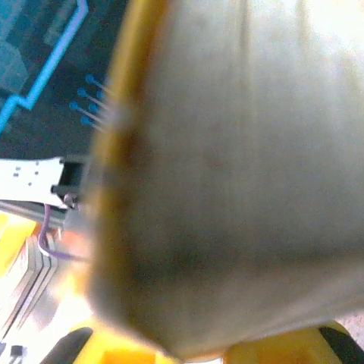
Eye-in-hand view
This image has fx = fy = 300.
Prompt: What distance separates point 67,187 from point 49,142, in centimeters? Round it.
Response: ~35 cm

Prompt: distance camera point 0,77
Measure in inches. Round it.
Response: Roughly 25 in from the viewpoint.

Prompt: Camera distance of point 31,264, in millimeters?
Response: About 706 mm from the camera.

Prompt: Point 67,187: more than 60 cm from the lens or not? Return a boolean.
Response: false

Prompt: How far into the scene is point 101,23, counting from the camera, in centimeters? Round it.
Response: Its depth is about 65 cm.

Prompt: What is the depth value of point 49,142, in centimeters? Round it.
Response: That's 73 cm.

